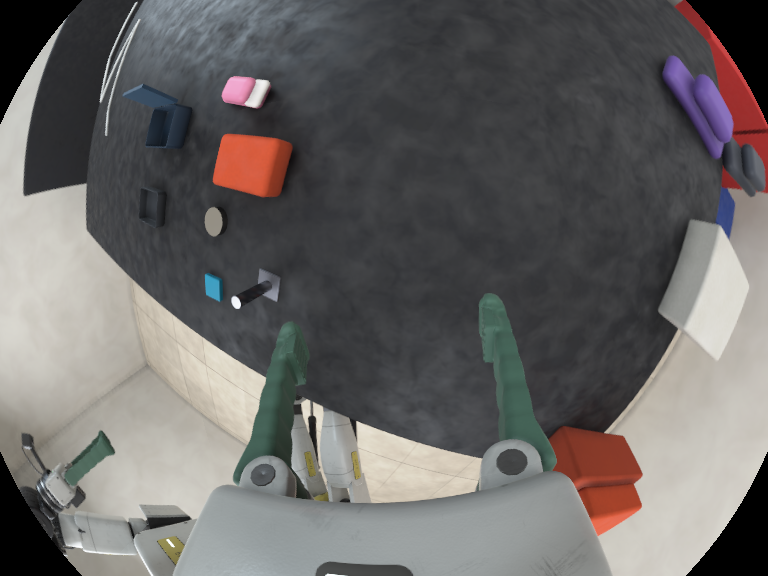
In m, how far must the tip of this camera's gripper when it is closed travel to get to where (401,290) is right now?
0.20

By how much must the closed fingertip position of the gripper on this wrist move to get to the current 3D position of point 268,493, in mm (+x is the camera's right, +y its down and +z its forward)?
(-36, 27, -128)

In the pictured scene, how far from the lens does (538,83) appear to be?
0.743 ft

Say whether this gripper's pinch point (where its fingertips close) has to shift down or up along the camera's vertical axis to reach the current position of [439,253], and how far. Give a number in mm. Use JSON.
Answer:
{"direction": "up", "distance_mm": 77}

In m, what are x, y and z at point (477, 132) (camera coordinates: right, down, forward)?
(0.125, -0.209, 0.277)

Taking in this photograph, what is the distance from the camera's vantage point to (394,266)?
0.36 m

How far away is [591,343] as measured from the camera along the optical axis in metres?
0.33

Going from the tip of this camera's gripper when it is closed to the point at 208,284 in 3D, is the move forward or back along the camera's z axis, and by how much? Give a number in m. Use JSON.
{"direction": "forward", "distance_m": 0.269}

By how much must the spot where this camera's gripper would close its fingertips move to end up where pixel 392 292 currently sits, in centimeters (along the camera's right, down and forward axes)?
(0.8, -2.2, 20.0)

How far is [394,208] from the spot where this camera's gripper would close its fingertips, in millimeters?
212

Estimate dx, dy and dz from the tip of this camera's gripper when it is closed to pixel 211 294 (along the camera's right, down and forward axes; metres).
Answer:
(-0.372, -0.015, 0.275)

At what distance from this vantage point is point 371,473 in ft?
5.57

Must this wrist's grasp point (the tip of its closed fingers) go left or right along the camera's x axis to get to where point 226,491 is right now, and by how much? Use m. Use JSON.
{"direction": "left", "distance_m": 0.048}

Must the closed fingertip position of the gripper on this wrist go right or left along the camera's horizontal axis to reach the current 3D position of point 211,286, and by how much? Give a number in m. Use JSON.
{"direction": "left", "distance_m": 0.366}

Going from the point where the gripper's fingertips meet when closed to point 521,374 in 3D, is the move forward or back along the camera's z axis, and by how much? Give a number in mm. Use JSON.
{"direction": "back", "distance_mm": 84}

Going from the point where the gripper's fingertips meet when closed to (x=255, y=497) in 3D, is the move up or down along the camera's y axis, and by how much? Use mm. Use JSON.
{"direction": "down", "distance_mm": 26}

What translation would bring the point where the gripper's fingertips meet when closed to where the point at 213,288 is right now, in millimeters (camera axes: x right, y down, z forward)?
(-361, -28, 268)

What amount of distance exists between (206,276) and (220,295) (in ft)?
0.17

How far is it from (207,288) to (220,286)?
4.4cm

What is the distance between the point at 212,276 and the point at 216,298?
4.7cm
